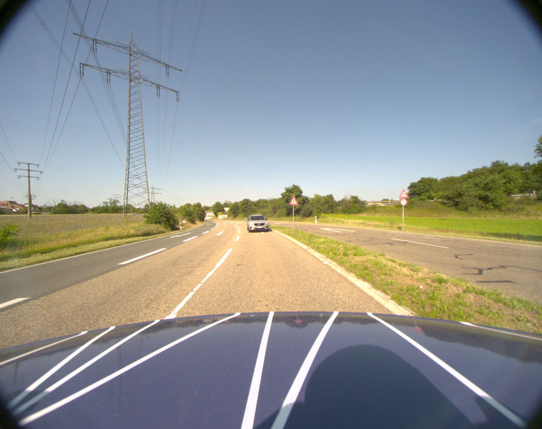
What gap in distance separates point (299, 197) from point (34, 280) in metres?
43.1

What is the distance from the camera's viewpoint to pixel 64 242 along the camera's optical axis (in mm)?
12303

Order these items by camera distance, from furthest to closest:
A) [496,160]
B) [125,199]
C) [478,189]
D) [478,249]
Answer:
1. [496,160]
2. [125,199]
3. [478,189]
4. [478,249]

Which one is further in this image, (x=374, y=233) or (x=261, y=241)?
(x=374, y=233)

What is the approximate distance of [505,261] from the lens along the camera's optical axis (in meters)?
5.90

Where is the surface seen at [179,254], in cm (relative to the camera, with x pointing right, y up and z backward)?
(-429, -173, -882)

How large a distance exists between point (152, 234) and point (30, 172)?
70.2 metres

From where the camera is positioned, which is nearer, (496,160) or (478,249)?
(478,249)

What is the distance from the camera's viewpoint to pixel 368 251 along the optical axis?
7957 mm

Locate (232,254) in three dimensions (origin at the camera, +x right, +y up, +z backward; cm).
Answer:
(-171, -165, -824)

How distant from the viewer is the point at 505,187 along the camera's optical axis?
127 ft

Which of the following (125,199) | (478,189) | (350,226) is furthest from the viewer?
(125,199)

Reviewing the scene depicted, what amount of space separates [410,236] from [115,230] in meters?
24.4

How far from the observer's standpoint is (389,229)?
16977 millimetres

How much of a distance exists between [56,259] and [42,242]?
249 inches

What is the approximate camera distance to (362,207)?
63.1m

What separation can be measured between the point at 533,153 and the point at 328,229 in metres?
13.1

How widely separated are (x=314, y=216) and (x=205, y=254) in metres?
30.9

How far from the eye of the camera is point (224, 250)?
9.50 meters

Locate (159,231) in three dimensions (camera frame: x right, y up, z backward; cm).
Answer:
(-1327, -181, -2250)

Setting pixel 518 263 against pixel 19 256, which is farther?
pixel 19 256

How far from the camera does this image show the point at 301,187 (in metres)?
47.7

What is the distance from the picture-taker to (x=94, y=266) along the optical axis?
7.01 meters
